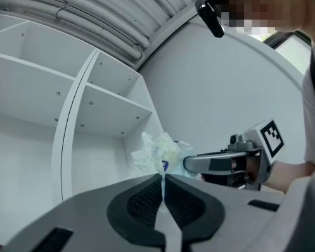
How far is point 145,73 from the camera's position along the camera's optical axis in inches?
46.56

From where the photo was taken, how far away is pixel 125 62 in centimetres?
100.3

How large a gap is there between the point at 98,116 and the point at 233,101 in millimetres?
690

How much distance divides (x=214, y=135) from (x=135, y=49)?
3.857 feet

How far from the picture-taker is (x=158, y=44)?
1037 millimetres

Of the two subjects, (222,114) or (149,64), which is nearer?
(222,114)

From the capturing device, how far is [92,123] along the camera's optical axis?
1.098 feet

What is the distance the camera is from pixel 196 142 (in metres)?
0.58

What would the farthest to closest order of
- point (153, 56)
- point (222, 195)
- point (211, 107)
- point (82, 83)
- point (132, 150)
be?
point (153, 56)
point (211, 107)
point (132, 150)
point (82, 83)
point (222, 195)

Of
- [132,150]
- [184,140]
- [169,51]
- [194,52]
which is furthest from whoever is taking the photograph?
[169,51]

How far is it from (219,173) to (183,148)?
0.237ft

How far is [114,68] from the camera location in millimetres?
458

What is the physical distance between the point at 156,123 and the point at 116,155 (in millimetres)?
252

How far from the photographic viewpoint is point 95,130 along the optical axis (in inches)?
14.80

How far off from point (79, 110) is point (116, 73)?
338 millimetres

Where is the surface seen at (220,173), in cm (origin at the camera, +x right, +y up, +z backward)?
(9.7, -7.5, -12.2)

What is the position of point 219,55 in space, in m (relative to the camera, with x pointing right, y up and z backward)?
(0.474, 0.552, -0.559)

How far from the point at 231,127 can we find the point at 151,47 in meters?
1.30

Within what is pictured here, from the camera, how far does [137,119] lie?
1.356ft

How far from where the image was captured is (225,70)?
20.45 inches

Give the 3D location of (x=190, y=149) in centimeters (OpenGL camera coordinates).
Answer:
(6.0, -4.4, -16.7)

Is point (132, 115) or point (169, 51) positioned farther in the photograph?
point (169, 51)

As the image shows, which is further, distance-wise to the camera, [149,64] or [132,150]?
[149,64]
